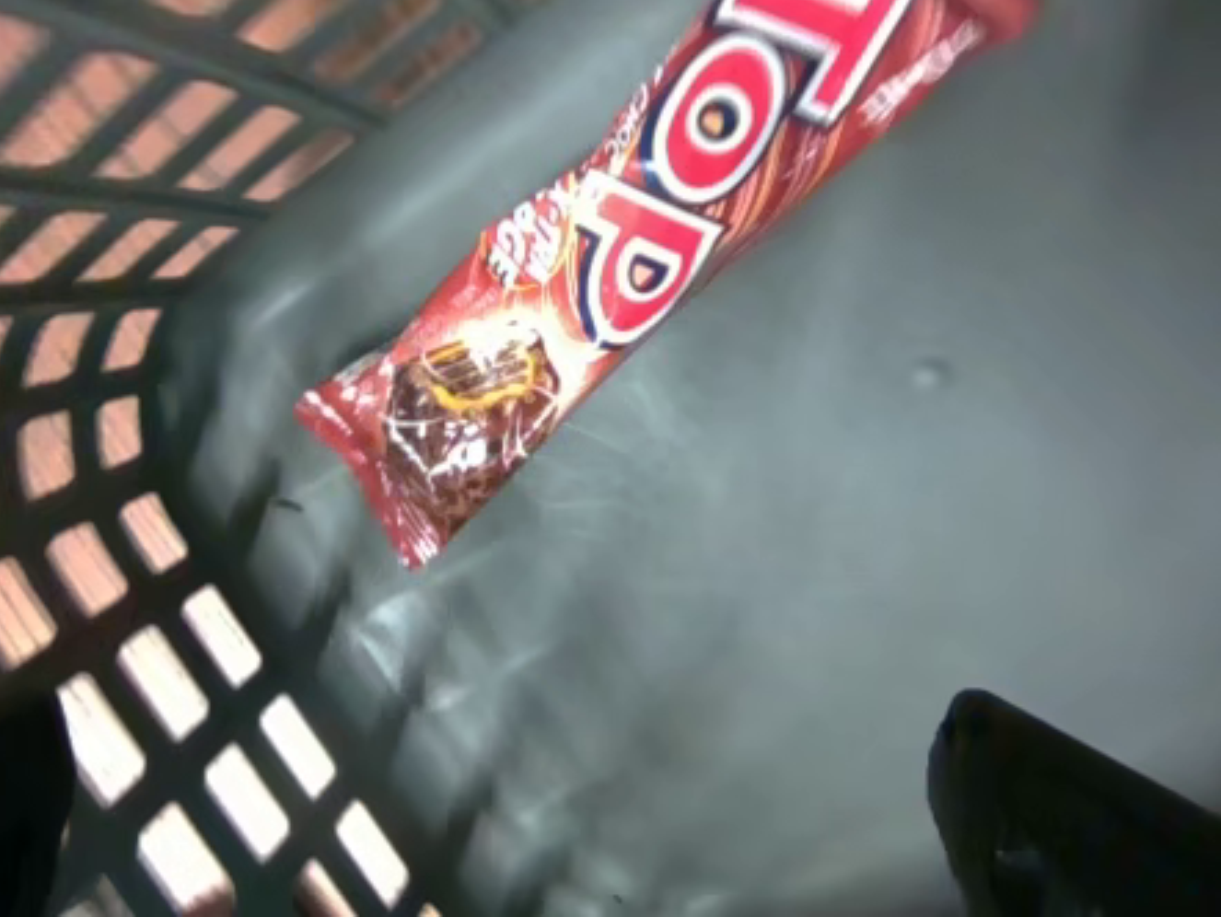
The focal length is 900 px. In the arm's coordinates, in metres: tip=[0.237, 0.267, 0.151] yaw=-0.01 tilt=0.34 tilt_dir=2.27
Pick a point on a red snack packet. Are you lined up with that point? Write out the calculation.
Red snack packet: pixel (852, 15)
Spot straight below the gripper: (616, 454)
Offset right in the picture: about 0.045 m
Offset up in the picture: about 0.095 m
Picture right, in the arm's axes = (cos(yaw), sin(yaw)) = (cos(-0.01), sin(-0.01)) = (1.000, -0.010)
Picture up, in the arm's axes = (-sin(yaw), cos(yaw)) = (0.010, 1.000)
Move = offset right * picture right + offset up * picture up = 0.045 * (1.000, -0.010) + 0.095 * (0.010, 1.000) = (0.046, 0.095) m
New position = tip + move = (0.237, 0.267) + (0.046, 0.095) = (0.283, 0.362) m
Distance to move = sqrt(0.046^2 + 0.095^2) = 0.106 m
Lined up (within 0.02 m)? 0.106 >= 0.02, so no
